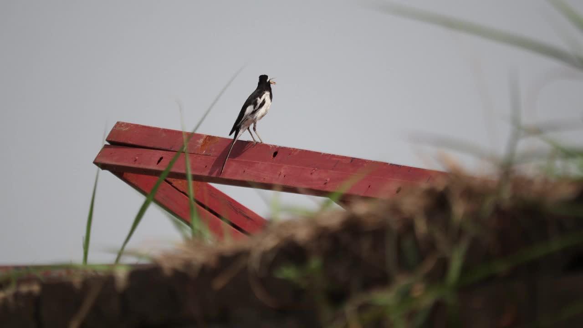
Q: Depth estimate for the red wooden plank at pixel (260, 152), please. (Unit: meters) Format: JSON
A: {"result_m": 1.62}
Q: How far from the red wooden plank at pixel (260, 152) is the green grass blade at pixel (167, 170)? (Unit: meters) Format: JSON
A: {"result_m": 0.40}
